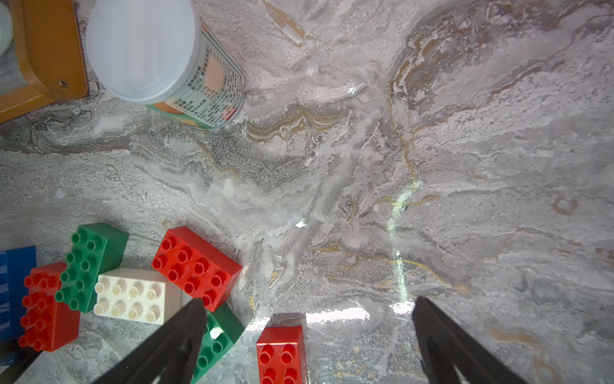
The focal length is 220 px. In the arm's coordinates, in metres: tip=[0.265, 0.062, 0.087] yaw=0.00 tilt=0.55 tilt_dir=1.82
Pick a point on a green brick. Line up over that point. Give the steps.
Green brick: at (94, 256)
Going straight down, the gripper lands at: (323, 263)
Offset right in the picture: about -0.192 m
Offset up in the picture: about 0.001 m
Picture right, in the arm's axes = (cos(yaw), sin(yaw)) = (cos(0.00), sin(0.00)) = (1.000, 0.000)
Picture up, in the arm's axes = (-sin(yaw), cos(yaw)) = (0.000, 1.000)
Move = offset right * picture right + offset up * picture up = -0.192 * (1.000, 0.000) + 0.001 * (0.000, 1.000) = (-0.192, 0.001) m
Goal = tip + move = (0.265, 0.062) + (-0.192, 0.001) = (0.073, 0.063) m
Distance to move = sqrt((-0.192)^2 + 0.001^2) = 0.192 m
Lined up already (within 0.02 m)? 0.192 >= 0.02, so no
